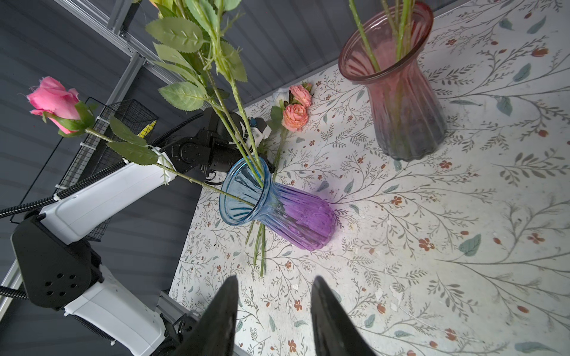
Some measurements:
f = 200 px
If the pink rose at column 50, row 99 and the red vase got mixed up and traded places, where would the red vase sit relative to the pink rose at column 50, row 99 afterward, right or left?
Answer:
left
Which side edge, left or right, could the red vase reach with the shorter sideways trip?
Answer:
right
For someone behind the camera facing the same way, is the pink rose at column 50, row 99 on their right-hand side?
Answer:
no
